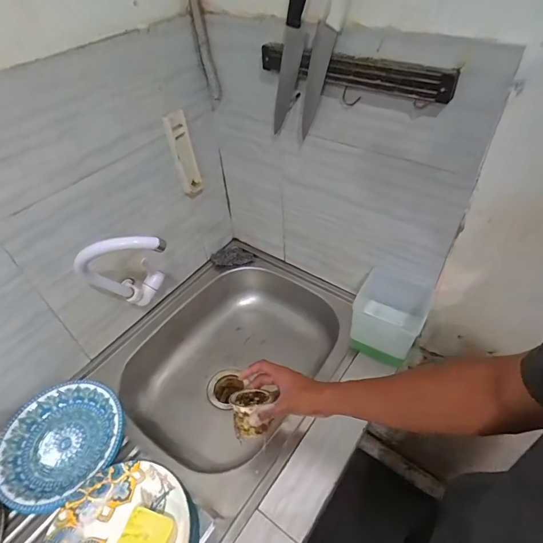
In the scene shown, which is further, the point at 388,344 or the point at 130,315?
the point at 130,315

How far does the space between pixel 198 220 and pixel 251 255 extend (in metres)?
0.211

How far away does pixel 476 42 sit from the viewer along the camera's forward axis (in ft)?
1.535

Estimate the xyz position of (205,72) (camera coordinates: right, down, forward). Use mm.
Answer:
(-135, -409, 754)

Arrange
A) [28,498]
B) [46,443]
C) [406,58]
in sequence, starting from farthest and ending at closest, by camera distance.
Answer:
[46,443]
[28,498]
[406,58]

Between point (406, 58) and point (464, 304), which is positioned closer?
point (406, 58)

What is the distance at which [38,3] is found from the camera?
0.516 meters

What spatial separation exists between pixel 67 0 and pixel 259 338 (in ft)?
2.646

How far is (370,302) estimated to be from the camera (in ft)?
2.853

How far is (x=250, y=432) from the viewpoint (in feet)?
1.965

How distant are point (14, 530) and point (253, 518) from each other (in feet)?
1.367

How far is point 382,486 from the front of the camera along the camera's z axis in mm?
1243

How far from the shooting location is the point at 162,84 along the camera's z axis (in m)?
0.710

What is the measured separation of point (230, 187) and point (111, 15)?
444 millimetres

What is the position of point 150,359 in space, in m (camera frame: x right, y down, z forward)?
(-0.309, 0.223, 0.934)

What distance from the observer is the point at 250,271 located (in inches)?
41.48

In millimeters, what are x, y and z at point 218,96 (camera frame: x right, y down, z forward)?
(-114, -373, 784)

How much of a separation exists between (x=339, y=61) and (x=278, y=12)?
12.8cm

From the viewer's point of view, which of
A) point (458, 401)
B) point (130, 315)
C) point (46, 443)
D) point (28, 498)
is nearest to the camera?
point (458, 401)

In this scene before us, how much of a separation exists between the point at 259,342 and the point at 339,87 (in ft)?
2.197

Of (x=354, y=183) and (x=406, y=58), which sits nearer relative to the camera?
(x=406, y=58)

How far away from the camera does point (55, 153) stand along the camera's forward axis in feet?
2.052

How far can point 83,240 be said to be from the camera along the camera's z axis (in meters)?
0.731
